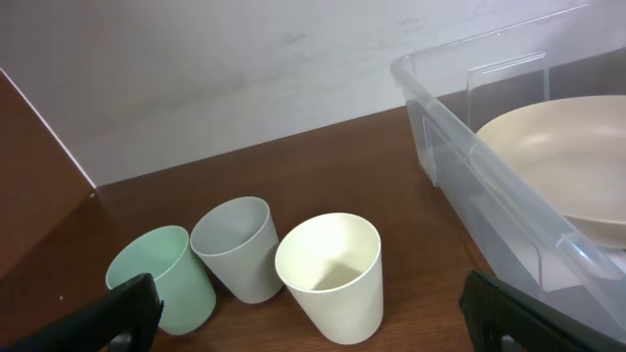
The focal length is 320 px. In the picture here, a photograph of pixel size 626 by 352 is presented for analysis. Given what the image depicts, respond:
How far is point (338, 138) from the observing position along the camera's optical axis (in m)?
0.566

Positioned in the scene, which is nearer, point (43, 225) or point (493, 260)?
point (493, 260)

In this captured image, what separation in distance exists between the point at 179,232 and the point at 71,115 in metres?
0.498

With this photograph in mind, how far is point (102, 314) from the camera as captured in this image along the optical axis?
0.230 ft

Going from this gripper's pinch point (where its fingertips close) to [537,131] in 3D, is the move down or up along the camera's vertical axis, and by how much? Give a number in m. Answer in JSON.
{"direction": "up", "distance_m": 0.084}

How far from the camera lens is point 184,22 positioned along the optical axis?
1.757ft

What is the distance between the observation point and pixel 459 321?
0.799 feet

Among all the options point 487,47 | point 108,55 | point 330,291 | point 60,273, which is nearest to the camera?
point 330,291

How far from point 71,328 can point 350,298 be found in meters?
0.169

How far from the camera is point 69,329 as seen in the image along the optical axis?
62mm

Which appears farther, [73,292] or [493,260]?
[73,292]

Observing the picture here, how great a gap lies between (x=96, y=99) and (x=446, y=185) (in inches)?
25.08

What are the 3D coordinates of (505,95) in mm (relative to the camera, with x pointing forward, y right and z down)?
(402, 244, -104)

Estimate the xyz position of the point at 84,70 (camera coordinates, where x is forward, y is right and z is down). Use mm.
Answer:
(576, -421, -195)

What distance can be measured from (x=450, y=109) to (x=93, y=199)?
27.04 inches

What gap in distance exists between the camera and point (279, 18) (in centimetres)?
53.2

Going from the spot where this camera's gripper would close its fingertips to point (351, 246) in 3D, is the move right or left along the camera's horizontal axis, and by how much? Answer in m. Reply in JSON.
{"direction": "right", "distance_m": 0.032}

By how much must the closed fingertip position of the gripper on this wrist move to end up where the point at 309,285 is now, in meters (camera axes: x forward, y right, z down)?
(0.171, -0.003, 0.057)

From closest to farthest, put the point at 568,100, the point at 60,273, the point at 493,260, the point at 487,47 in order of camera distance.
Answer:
the point at 493,260 → the point at 568,100 → the point at 487,47 → the point at 60,273

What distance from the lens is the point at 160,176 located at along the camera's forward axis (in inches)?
25.54

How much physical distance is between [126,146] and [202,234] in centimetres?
46.8

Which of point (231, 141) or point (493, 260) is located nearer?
point (493, 260)

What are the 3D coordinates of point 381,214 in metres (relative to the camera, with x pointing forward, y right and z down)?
(0.368, 0.078, 0.043)

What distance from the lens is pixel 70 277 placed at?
439mm

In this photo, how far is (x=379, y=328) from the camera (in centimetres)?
25.7

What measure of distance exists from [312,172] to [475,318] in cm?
41.0

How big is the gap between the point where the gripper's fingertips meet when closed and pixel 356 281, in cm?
11.2
